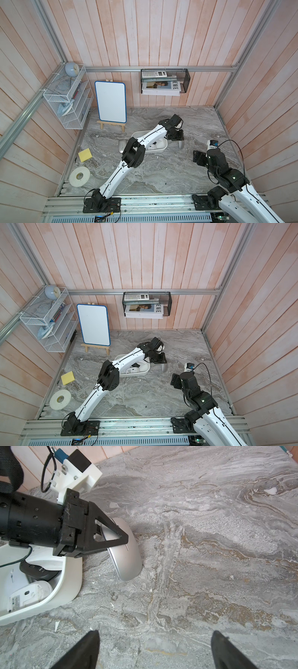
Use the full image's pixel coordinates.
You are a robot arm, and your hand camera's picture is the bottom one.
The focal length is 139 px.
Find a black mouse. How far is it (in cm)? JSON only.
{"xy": [39, 570], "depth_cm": 31.7}
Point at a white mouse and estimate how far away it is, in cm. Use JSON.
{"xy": [28, 595], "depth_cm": 28.7}
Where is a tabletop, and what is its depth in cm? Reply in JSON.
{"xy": [233, 539], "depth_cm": 26.6}
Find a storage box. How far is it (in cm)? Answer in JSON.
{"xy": [28, 612], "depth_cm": 26.6}
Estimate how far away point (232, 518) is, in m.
0.283
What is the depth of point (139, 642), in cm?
23.7
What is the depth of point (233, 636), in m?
0.208
